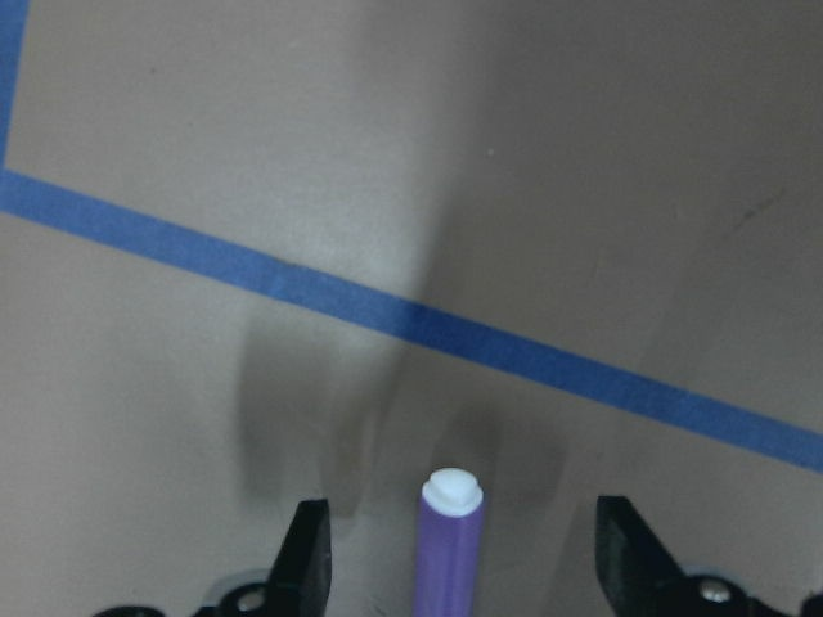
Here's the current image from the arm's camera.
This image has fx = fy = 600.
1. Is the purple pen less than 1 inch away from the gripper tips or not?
yes
